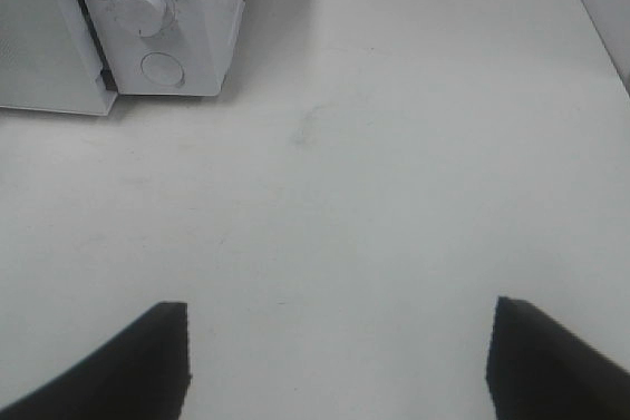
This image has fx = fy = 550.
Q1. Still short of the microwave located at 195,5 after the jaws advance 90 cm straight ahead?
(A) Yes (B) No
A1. (B)

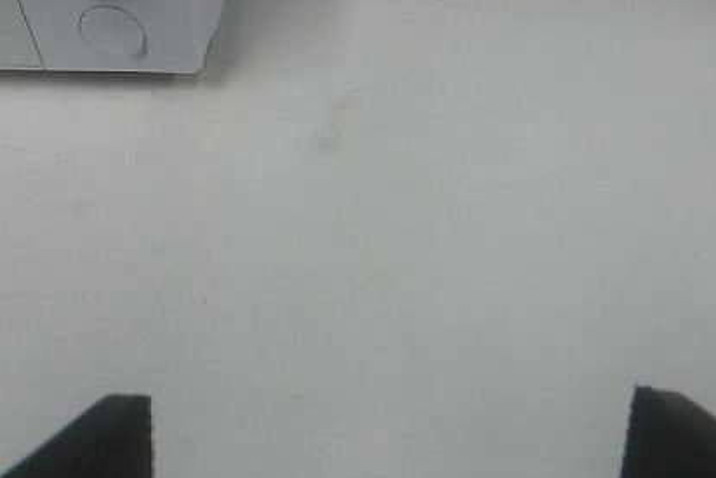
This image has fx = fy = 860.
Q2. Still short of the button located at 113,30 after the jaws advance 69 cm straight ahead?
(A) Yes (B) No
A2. (B)

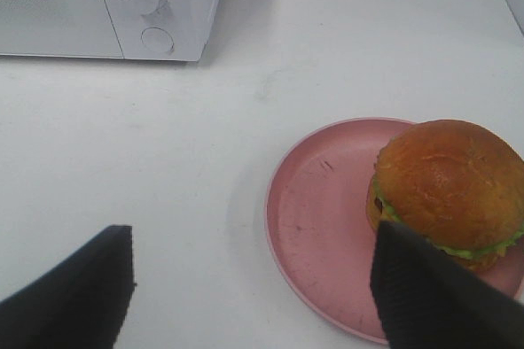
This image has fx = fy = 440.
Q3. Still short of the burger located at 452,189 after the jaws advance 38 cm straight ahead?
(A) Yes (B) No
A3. (B)

